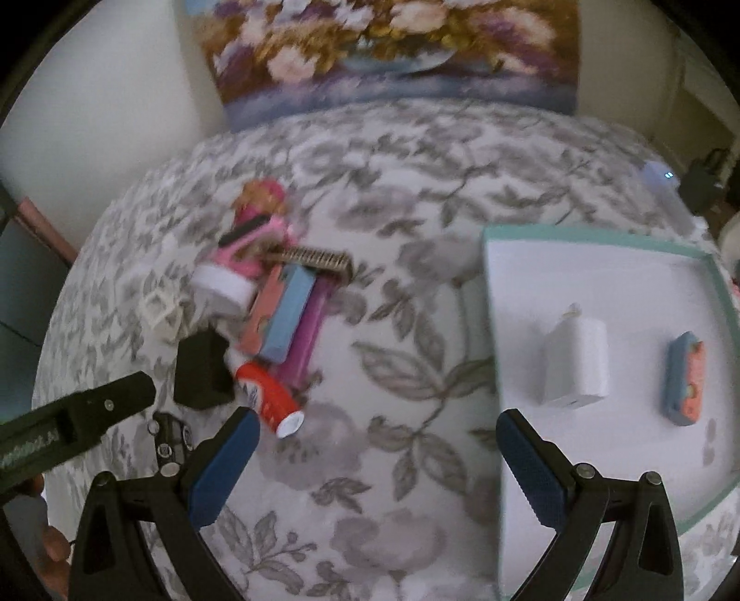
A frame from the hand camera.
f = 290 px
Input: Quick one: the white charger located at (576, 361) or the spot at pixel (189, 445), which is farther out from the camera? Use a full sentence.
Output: Comparing the spot at pixel (189, 445) with the white charger located at (576, 361), the object at greater depth is the spot at pixel (189, 445).
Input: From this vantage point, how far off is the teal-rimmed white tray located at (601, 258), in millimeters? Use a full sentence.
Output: Measured from the camera, the teal-rimmed white tray located at (601, 258) is 172 mm away.
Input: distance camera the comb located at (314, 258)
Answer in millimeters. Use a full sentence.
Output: The comb located at (314, 258) sits 199 mm from the camera.
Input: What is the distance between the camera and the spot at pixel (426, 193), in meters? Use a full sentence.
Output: The depth of the spot at pixel (426, 193) is 0.236 m.
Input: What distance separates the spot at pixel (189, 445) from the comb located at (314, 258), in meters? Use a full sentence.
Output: Measured in 3D, the distance from the spot at pixel (189, 445) to the comb located at (314, 258) is 0.173 m.
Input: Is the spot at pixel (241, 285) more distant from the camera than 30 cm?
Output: no
